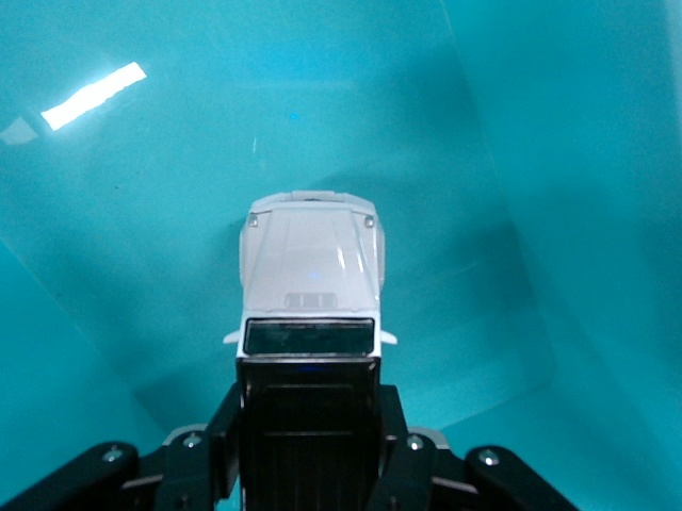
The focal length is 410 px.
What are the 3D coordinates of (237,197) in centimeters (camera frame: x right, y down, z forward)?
(-5.0, -2.8, 19.2)

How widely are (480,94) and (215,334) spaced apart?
17.3 centimetres

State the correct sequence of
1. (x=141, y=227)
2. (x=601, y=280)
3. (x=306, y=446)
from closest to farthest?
1. (x=306, y=446)
2. (x=601, y=280)
3. (x=141, y=227)

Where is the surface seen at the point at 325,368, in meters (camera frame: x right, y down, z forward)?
(-0.006, 0.035, 0.129)

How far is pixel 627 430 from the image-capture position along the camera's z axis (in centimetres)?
19.5

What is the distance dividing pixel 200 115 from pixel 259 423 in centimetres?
12.9

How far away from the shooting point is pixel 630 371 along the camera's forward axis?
0.176 m

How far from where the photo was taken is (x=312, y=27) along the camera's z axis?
0.170 m

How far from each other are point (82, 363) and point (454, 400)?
0.667 feet

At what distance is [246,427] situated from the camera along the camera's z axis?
13.0cm

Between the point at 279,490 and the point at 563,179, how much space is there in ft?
0.496

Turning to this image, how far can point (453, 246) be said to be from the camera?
21.2 cm

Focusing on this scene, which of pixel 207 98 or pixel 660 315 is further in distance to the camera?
pixel 207 98

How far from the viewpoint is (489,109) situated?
0.179m

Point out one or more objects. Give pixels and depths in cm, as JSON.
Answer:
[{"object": "white jeep toy", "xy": [311, 267], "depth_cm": 13.8}, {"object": "turquoise bin", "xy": [555, 161], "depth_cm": 15.6}]

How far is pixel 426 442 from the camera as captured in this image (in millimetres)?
115

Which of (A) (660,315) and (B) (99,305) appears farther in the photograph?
(B) (99,305)

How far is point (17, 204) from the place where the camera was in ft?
0.600
